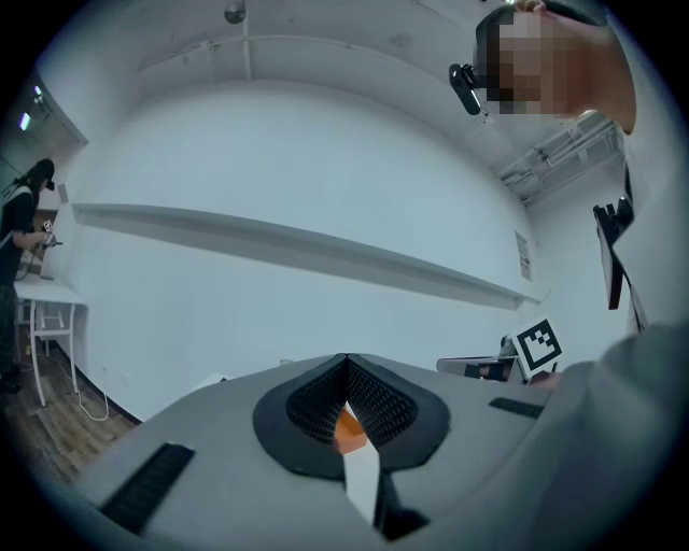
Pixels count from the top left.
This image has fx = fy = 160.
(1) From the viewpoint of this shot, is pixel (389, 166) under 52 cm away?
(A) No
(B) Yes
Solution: A
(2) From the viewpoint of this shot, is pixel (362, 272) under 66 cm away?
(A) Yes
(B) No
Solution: B
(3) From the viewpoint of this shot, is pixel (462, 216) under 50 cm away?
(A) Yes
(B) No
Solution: B
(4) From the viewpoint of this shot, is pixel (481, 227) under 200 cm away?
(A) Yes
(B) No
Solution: A
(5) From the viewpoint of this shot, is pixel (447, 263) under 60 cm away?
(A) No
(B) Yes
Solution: A
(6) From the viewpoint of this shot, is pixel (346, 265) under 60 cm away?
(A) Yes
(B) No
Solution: B
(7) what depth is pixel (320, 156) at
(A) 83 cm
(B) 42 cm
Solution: A
